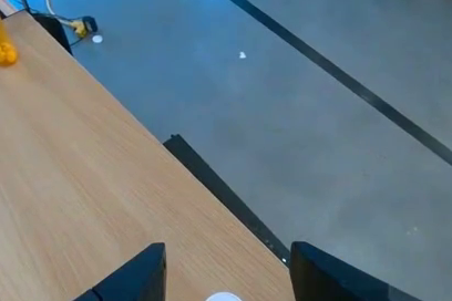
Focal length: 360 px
The gripper should back off from the bottle near [4, 51]; which way should it move sideways?
A. left
B. right
Answer: B
In this image, which way should the gripper move vertically to get closer to the bottle near [4, 51]? Choose up or down.
A. down
B. up
Answer: B
